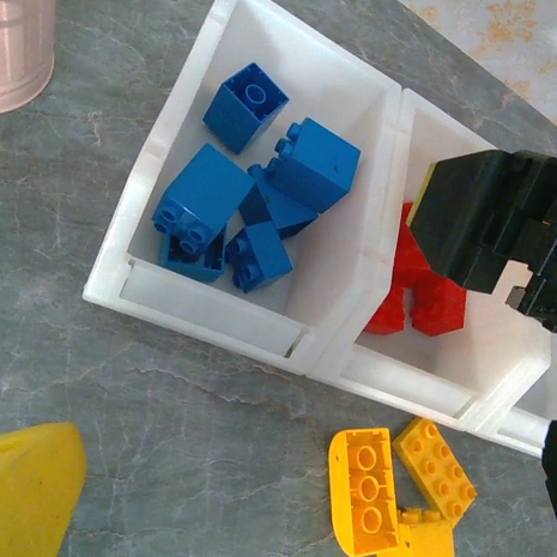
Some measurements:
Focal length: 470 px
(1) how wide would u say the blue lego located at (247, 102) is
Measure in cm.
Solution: Around 3.4 cm, I'd say.
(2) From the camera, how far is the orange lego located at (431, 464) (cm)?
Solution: 29.8 cm or so.
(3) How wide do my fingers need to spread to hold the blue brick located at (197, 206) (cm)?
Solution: I'd say 3.1 cm.
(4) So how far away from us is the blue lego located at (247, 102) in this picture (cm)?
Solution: Estimated at 27.8 cm.
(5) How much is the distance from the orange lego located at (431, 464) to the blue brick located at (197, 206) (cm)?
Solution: About 21.5 cm apart.
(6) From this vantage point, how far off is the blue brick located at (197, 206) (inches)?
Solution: Its depth is about 8.8 in.
